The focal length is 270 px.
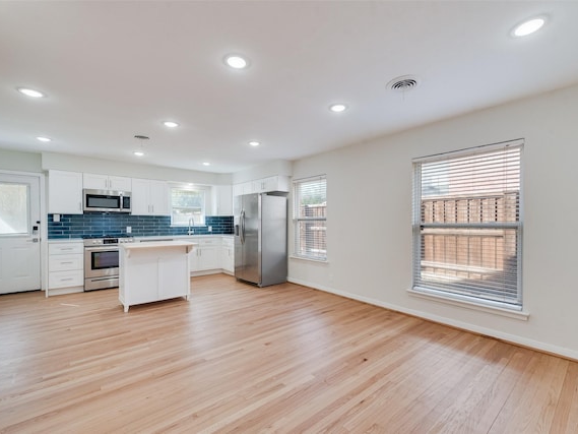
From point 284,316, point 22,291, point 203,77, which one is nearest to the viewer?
point 203,77

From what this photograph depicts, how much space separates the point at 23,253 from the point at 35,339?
293cm

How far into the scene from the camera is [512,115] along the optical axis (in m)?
2.72

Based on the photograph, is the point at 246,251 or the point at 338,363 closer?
the point at 338,363

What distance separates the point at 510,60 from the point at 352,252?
9.68ft

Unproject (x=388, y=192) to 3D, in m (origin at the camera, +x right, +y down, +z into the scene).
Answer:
(1.40, -0.34, 3.81)

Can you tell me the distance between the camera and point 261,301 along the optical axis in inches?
167

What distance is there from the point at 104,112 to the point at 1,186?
136 inches

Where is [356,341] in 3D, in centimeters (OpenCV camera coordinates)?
(70, 128, 282)

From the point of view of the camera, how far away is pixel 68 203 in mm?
5009

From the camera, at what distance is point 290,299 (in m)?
4.36

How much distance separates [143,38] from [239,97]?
954 mm

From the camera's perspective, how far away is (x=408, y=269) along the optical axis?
3566 millimetres

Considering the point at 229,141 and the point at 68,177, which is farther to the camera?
the point at 68,177

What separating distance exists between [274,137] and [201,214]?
3683mm

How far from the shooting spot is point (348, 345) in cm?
273

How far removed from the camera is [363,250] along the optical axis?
4.15 metres

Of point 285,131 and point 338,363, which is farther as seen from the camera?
point 285,131

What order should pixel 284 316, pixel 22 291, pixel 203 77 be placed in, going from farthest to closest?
pixel 22 291 → pixel 284 316 → pixel 203 77

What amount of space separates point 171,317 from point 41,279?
3.36 meters

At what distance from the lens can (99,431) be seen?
1632mm

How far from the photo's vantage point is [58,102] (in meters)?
2.80

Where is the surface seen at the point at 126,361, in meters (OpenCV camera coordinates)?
(-1.43, 1.28, 2.46)
